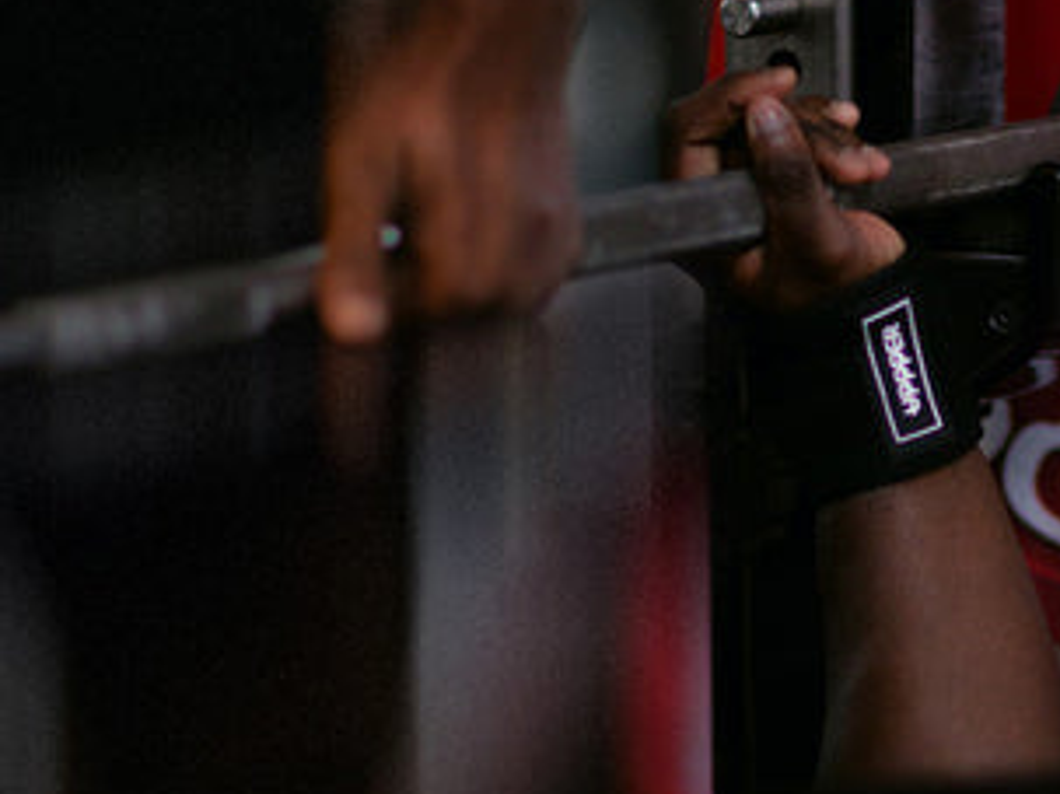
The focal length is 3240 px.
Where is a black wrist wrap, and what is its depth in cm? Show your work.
Location: (862, 386)
Opposite edges: (778, 449), (949, 320)
Span in the image = sqrt((949 - 778)**2 + (449 - 320)**2) = 214 px
Actual span ~ 7.8 cm
Distance from the camera = focal length * actual span / span in the image = 3240 * 7.8 / 214 = 118.1 cm
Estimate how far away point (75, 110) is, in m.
0.813
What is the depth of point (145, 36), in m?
0.824
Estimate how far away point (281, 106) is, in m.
0.873
